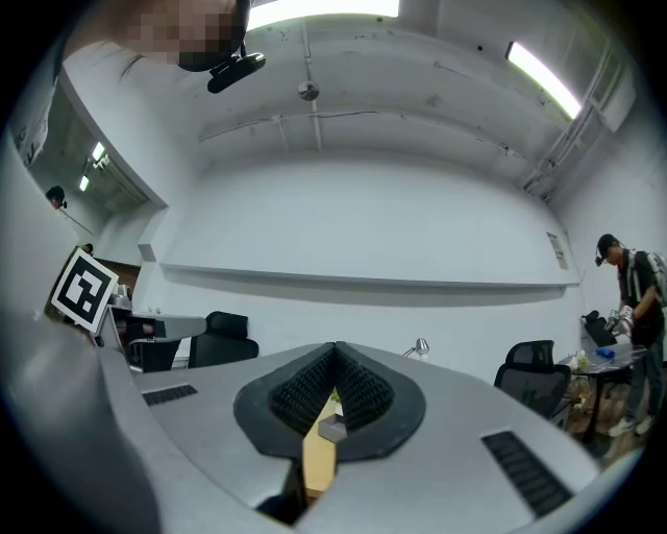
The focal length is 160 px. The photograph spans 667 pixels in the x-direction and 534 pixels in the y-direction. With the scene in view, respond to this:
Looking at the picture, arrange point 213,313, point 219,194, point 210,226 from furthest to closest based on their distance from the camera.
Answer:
point 219,194
point 210,226
point 213,313

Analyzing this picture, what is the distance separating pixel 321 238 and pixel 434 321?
106.7cm

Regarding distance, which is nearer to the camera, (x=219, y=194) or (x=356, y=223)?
(x=356, y=223)

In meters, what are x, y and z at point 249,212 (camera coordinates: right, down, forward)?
(-0.808, -0.506, 1.336)

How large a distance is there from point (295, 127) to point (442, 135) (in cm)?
175.2

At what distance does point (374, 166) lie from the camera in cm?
153.0

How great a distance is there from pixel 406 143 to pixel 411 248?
4.811ft

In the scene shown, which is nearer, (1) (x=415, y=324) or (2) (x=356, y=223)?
(1) (x=415, y=324)

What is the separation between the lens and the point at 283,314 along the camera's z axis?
3.668 ft

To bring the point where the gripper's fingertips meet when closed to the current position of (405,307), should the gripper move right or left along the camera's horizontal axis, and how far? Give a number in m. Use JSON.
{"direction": "right", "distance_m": 0.535}

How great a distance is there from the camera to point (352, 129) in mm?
1489

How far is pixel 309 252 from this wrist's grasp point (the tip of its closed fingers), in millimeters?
1051

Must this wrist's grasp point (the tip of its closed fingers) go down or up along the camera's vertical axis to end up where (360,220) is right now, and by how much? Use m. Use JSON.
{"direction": "up", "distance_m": 0.418}

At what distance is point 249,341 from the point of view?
3.239 ft

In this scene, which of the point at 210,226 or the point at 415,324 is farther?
the point at 210,226

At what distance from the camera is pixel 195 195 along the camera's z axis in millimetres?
1569

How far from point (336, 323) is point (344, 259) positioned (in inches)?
18.25

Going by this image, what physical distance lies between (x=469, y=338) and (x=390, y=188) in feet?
4.879

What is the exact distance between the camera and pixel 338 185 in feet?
4.637

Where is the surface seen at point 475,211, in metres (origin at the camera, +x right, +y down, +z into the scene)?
(1.449, -0.565, 1.258)

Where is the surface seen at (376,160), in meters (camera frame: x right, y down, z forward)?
(0.476, -1.216, 1.581)

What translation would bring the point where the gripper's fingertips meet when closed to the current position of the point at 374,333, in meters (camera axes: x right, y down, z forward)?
(0.283, 0.421, 0.933)

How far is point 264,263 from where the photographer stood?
1113 millimetres

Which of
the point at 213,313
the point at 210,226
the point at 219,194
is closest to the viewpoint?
the point at 213,313

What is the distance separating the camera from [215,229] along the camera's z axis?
128.6cm

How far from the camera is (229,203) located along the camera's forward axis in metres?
1.415

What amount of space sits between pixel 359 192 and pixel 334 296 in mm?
957
